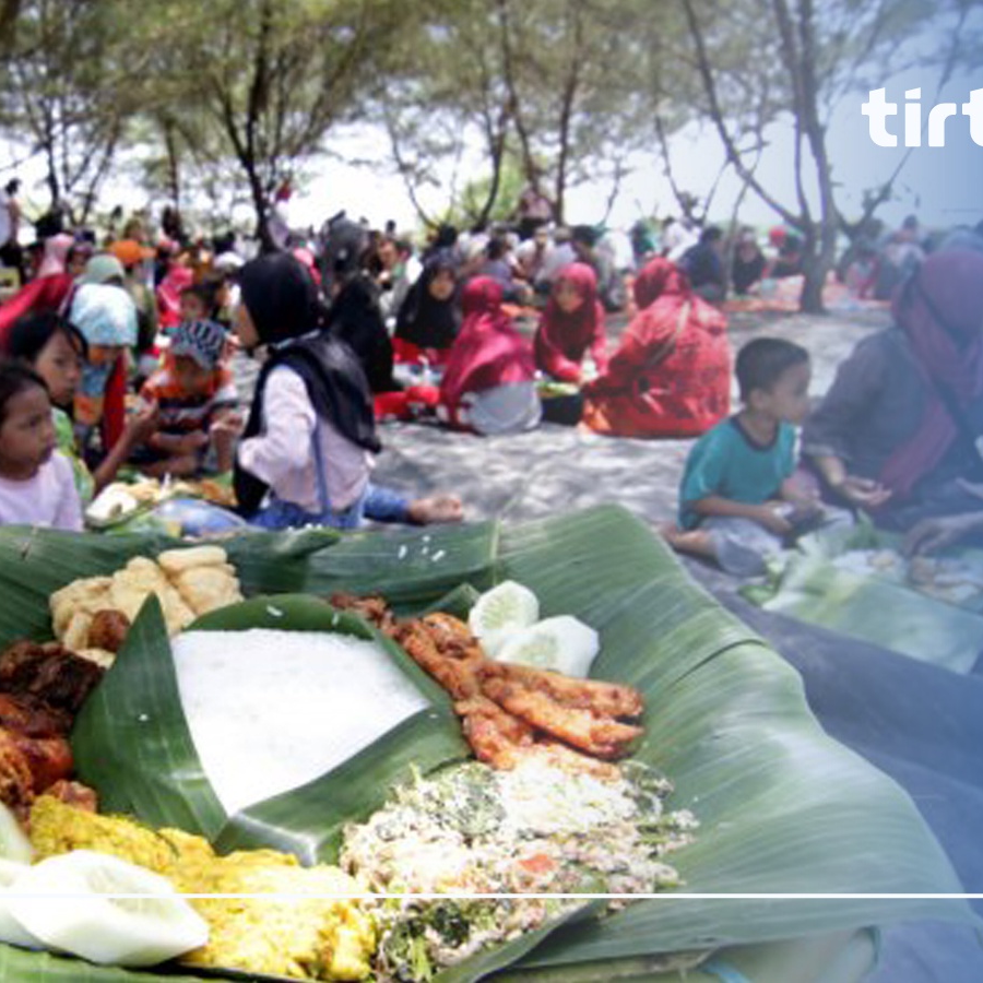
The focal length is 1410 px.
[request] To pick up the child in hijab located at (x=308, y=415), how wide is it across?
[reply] Close to 35 centimetres.
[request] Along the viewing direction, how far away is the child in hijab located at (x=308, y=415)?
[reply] 360 centimetres.
